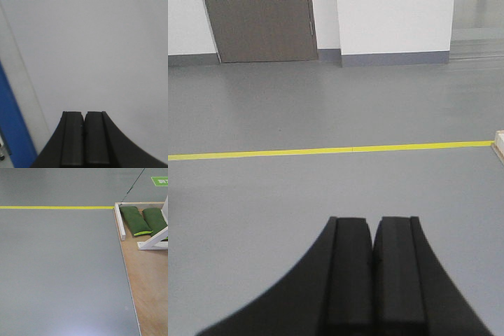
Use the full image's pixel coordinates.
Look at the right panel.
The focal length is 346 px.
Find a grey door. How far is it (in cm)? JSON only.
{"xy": [261, 28], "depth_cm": 314.0}
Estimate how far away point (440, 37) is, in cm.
299.5
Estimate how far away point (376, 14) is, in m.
2.883
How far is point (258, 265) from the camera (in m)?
1.228
